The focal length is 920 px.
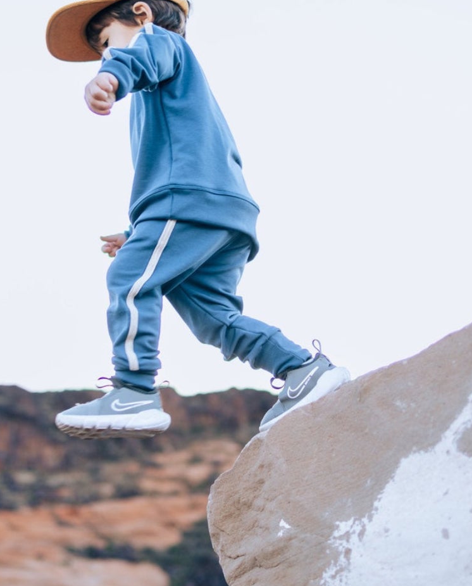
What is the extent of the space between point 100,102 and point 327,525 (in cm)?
151

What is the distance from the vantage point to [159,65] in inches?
133

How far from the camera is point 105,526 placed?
1452cm

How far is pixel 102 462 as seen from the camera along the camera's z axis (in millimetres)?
15853

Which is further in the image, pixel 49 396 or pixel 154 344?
pixel 49 396

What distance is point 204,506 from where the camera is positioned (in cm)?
1563

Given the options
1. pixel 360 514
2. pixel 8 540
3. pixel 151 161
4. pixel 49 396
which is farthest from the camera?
pixel 49 396

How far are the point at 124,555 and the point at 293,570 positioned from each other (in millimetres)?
11763

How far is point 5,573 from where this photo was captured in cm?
1292

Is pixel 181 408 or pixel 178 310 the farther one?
pixel 181 408

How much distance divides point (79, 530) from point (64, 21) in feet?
38.3

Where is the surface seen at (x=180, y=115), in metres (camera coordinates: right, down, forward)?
(-0.22, -0.68, 3.52)

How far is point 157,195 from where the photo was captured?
3.39 m

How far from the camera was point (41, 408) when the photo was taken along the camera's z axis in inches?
616

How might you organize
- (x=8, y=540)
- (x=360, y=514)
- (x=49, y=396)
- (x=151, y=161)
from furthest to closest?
(x=49, y=396)
(x=8, y=540)
(x=151, y=161)
(x=360, y=514)

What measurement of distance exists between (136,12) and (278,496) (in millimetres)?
1967

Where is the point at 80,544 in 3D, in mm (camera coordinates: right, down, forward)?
(-2363, 3798, 13943)

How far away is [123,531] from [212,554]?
147cm

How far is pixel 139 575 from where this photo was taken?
539 inches

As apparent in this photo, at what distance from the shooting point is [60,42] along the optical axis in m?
3.81

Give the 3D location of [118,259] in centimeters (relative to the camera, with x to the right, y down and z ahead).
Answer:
(-42, -12, 327)

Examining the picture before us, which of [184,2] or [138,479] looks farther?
[138,479]

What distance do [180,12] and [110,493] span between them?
12350 millimetres
